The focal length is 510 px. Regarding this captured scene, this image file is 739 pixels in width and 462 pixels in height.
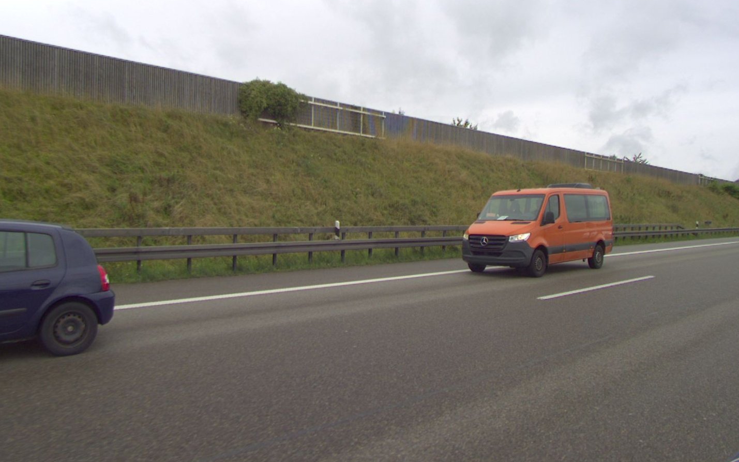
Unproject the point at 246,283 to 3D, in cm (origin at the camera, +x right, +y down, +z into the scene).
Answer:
(-272, 112, 1114)

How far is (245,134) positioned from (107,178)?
29.4 feet

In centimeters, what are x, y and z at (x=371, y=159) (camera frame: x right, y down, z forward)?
(9, -400, 2961)

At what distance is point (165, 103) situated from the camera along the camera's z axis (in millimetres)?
24104

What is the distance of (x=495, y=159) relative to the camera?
4097cm

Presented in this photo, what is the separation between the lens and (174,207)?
17860 mm

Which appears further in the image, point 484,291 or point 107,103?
point 107,103

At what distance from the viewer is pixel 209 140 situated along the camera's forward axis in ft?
75.7

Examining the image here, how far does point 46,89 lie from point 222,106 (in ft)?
27.7

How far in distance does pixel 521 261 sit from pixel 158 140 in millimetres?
15534

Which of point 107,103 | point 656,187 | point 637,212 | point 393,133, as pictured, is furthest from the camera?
point 656,187

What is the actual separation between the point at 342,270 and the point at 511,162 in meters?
31.8

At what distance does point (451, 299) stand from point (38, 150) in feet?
51.7

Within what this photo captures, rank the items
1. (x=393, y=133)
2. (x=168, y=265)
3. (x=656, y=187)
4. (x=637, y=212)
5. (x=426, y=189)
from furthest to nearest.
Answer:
(x=656, y=187) → (x=637, y=212) → (x=393, y=133) → (x=426, y=189) → (x=168, y=265)

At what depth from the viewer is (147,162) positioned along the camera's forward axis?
19.3 metres

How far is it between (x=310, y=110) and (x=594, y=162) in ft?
131

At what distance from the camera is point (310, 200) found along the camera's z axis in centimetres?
2241

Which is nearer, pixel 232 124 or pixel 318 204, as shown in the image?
pixel 318 204

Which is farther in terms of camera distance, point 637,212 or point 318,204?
point 637,212

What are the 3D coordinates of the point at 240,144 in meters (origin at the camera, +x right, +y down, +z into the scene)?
(-6.21, -4.01, 24.17)

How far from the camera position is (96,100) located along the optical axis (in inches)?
845

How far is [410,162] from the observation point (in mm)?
32367

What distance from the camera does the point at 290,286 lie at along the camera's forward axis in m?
10.7
